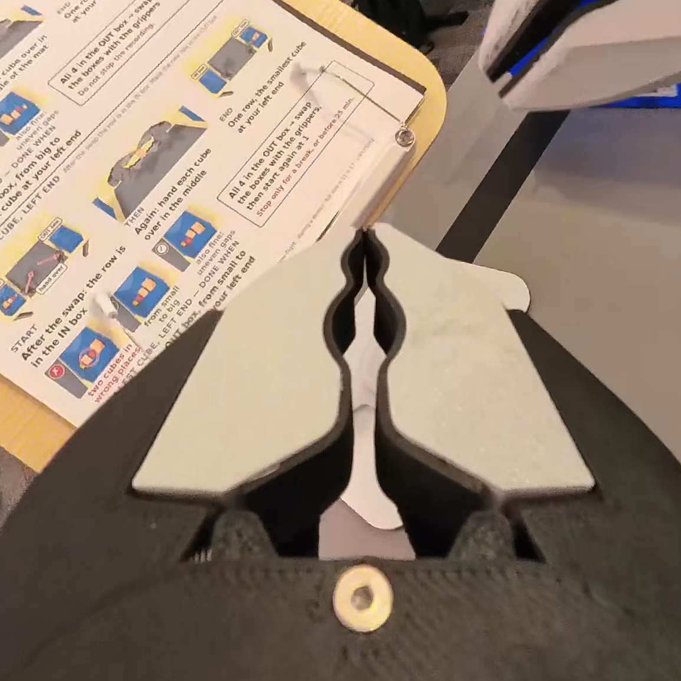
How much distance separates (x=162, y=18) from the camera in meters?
0.294

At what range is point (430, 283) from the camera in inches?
3.95

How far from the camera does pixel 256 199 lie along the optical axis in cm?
28.4

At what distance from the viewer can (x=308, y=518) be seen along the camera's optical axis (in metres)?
0.079

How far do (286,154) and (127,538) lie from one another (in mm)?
267

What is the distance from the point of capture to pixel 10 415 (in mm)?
268

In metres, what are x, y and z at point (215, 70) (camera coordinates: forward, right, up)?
(0.292, -0.082, 0.178)

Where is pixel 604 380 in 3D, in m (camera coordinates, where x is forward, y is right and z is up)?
(0.321, 0.181, -0.025)

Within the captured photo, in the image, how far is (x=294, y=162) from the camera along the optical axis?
0.944 ft

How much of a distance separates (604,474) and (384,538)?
32.1 cm

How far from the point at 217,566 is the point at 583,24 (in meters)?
0.112

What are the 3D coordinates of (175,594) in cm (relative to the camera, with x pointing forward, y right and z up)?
(5.5, -1.7, -2.5)

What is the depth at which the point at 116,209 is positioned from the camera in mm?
280

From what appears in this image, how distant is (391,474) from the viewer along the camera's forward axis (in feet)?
0.251

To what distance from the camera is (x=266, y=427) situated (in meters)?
0.074
